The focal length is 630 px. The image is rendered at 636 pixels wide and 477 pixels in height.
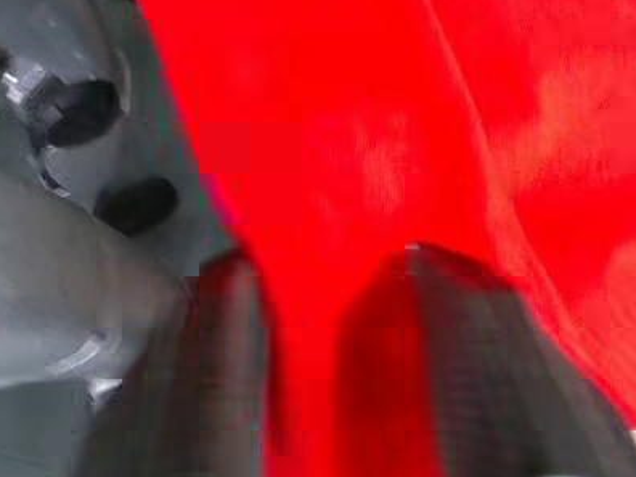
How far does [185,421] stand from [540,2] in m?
0.102

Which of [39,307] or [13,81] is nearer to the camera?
[39,307]

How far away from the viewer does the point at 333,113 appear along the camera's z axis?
109mm

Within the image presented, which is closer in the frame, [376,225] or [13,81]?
[376,225]

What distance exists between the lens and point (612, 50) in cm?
12.0

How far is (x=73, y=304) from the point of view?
0.329m

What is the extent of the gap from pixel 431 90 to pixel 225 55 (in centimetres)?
3.8

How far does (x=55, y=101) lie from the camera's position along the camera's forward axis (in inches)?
21.20

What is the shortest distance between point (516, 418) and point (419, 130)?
0.058 metres

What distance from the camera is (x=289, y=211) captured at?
0.100 metres

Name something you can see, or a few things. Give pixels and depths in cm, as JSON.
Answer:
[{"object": "hem", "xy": [334, 342], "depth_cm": 9.7}]

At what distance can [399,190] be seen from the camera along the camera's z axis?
10.5 cm

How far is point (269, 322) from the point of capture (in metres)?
0.095

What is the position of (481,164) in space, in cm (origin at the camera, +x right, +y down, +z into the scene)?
(2.8, -1.3, 10.8)

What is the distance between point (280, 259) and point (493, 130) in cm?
4.4

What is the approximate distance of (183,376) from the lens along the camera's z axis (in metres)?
0.071

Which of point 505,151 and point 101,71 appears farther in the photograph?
point 101,71

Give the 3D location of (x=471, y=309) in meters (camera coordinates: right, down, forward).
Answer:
(0.019, 0.009, 0.080)
